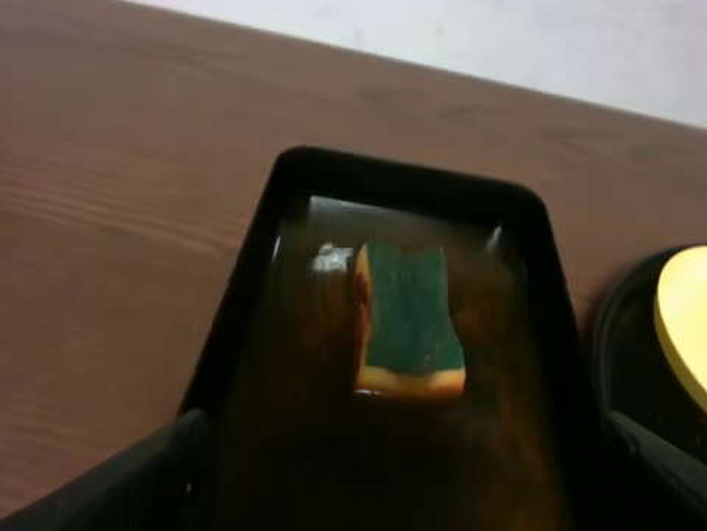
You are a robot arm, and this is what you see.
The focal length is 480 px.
Prompt: Is the measured width of the sponge above 3.3 cm?
[1] Yes [2] No
Response: [1]

Prompt: In the image, going from the small rectangular black tray at pixel (x=336, y=450) to the sponge, is the direction up or down?
[1] down [2] up
Response: [2]

